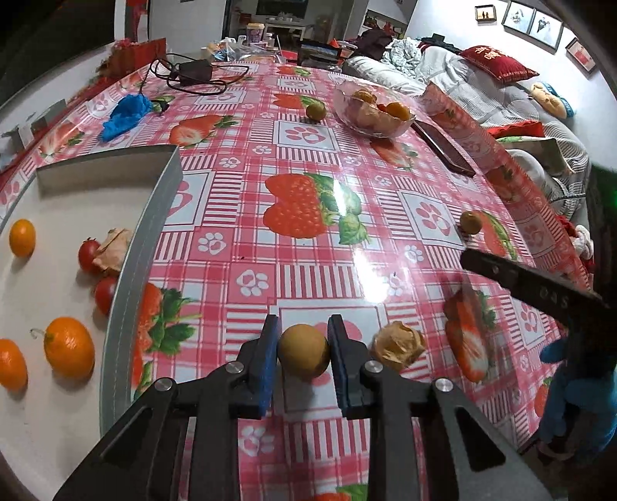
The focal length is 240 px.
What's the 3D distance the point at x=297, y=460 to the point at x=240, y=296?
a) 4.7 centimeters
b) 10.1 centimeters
b
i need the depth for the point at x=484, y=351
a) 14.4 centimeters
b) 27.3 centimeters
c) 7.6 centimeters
a
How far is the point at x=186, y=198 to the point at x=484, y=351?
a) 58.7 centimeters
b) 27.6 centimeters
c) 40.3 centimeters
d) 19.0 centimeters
b
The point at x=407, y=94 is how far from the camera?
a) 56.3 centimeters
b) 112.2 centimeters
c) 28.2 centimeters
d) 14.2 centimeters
b
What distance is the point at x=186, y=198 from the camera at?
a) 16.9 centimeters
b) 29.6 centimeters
a
